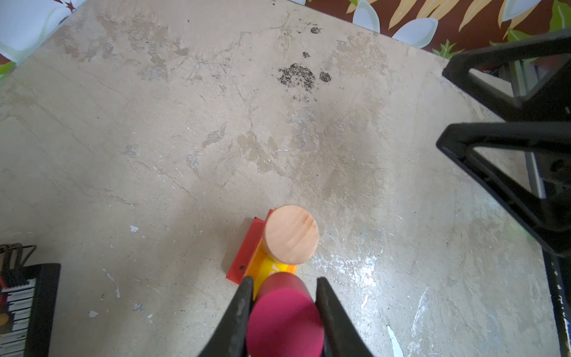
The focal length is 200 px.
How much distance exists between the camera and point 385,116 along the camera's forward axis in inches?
11.78

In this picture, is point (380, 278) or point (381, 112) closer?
point (380, 278)

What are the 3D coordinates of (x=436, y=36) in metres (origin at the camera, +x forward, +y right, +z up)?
(0.403, 0.307, 0.263)

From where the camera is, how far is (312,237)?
107 millimetres

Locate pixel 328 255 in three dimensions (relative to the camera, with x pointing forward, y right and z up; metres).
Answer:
(0.221, 0.049, -0.081)

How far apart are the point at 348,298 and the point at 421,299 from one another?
0.275ft

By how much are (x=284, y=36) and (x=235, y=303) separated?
361 mm

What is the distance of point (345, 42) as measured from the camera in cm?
34.1

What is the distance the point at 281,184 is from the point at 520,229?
0.323 m

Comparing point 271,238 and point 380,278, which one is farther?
point 380,278

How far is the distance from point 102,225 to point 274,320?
0.724ft

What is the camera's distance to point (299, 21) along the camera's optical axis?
34.5cm

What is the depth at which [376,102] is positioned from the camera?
305 millimetres

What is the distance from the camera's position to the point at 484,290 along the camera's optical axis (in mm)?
231

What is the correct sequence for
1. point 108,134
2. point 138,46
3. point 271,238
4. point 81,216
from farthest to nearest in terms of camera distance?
1. point 138,46
2. point 108,134
3. point 81,216
4. point 271,238

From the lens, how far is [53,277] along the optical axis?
17.8 cm

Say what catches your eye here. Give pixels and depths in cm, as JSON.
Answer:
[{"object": "tan cylinder", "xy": [290, 235], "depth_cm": 10.6}, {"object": "pink cylinder", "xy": [285, 321], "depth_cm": 7.5}]
